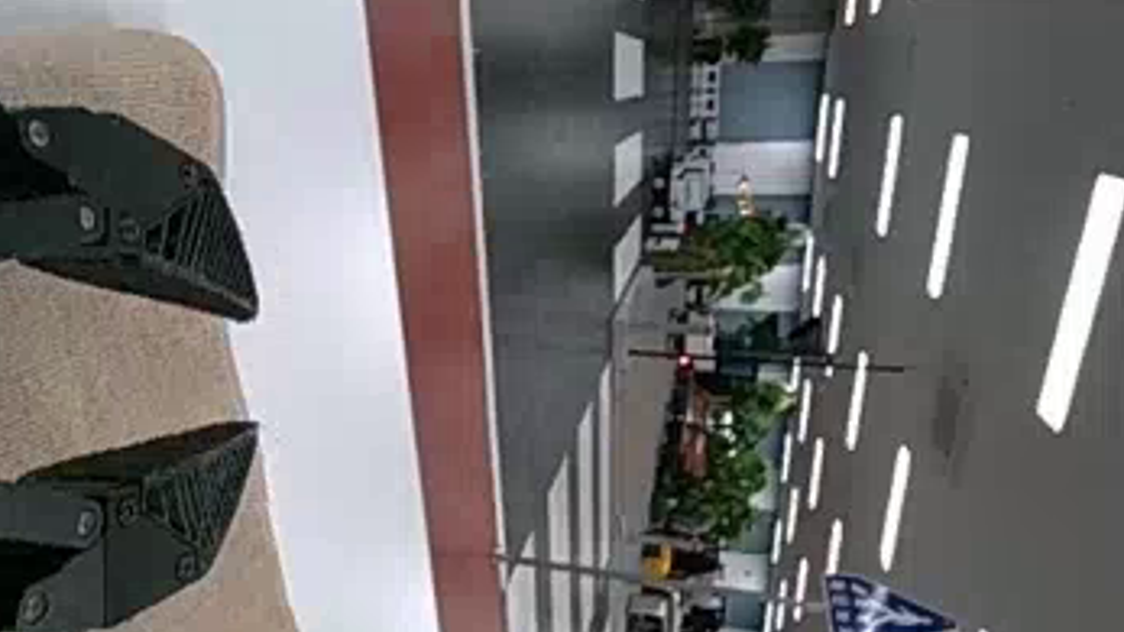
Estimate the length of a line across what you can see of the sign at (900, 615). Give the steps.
Physical size ~ 46.6 cm
Edge pixels: (830, 615), (940, 615)
Size in pixels = 940 - 830 = 110 px
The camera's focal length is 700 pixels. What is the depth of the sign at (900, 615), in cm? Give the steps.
Distance from the camera = focal length * physical size / size in pixels = 700 * 46.6 / 110 = 296.5 cm
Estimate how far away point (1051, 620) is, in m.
3.48
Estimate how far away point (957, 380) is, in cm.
506.3
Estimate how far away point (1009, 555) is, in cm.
400.9
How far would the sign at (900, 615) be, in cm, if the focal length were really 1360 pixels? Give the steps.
Distance from the camera = focal length * physical size / size in pixels = 1360 * 46.6 / 110 = 576.1 cm
